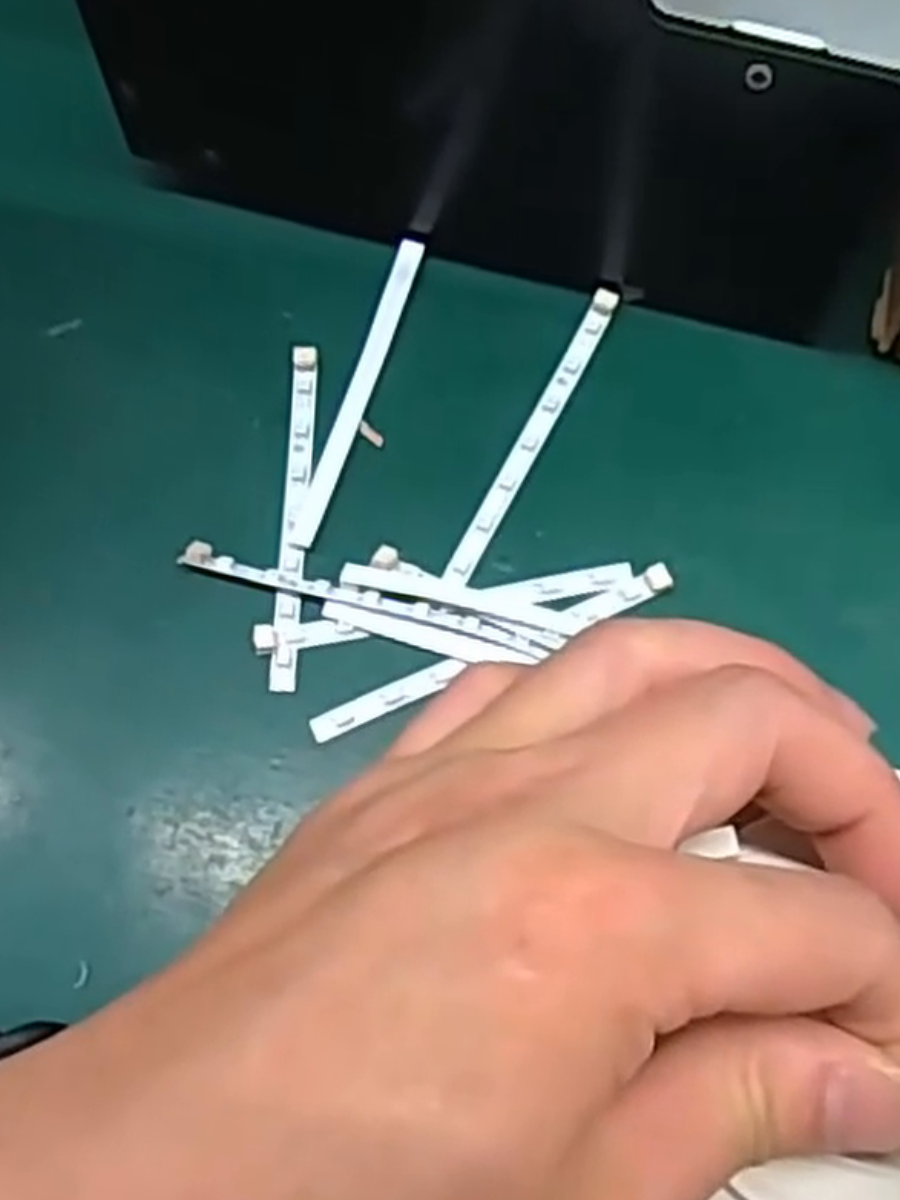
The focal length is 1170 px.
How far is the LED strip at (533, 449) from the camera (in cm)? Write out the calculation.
Edges: (613, 290), (454, 583)
Actual span ≈ 8.1 cm
Span in pixels = sqrt((613 - 454)^2 + (583 - 290)^2) = 333 px
Depth = focal length * actual span / span in pixels = 1170 * 8.1 / 333 = 28.5 cm
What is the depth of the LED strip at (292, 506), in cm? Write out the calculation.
Edges: (307, 345), (281, 693)
Actual span ≈ 8.3 cm
Span in pixels = sqrt((307 - 281)^2 + (693 - 345)^2) = 349 px
Depth = focal length * actual span / span in pixels = 1170 * 8.3 / 349 = 27.8 cm
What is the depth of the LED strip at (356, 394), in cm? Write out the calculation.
Edges: (416, 240), (297, 550)
Actual span ≈ 8.2 cm
Span in pixels = sqrt((416 - 297)^2 + (550 - 240)^2) = 332 px
Depth = focal length * actual span / span in pixels = 1170 * 8.2 / 332 = 28.9 cm
